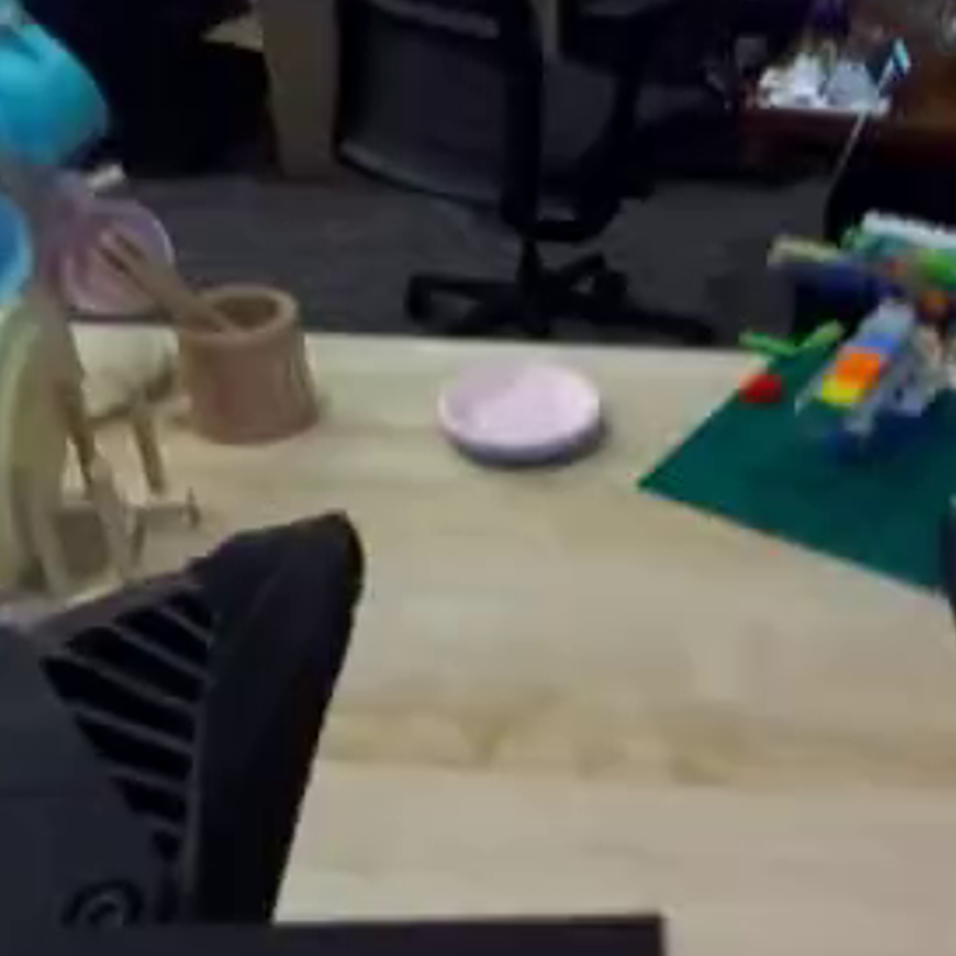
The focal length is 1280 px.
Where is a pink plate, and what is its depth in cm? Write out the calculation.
Position in the image: (523, 407)
Opposite edges: (439, 413), (600, 413)
Apparent size = 600 - 439 = 161 px
True size ~ 7.8 cm
Distance = focal length * true size / apparent size = 1280 * 7.8 / 161 = 62.0 cm
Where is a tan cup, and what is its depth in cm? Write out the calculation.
Position in the image: (250, 386)
Opposite edges: (230, 289), (258, 441)
Apparent size = sqrt((258 - 230)**2 + (441 - 289)**2) = 155 px
True size ~ 7.9 cm
Distance = focal length * true size / apparent size = 1280 * 7.9 / 155 = 65.2 cm
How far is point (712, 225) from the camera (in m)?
2.924
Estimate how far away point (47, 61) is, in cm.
55.7
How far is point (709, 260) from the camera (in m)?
2.757
